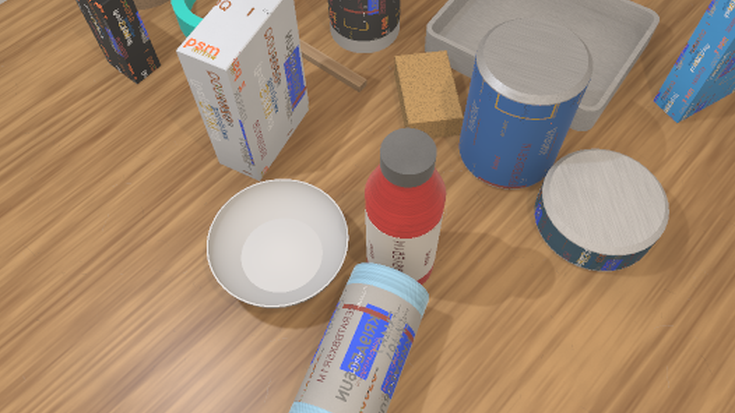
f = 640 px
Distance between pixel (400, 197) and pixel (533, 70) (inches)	5.1
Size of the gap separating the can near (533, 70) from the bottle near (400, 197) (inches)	2.6
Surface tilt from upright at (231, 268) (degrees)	47
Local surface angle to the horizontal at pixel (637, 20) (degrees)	89
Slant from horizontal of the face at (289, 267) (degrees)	0
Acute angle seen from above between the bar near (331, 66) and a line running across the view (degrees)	39
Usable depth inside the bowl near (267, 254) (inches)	0.9
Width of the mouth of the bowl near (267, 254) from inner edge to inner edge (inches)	3.7
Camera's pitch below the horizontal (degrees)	61
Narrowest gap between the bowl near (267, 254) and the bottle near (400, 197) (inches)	0.5
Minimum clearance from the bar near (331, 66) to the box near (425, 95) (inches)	1.0
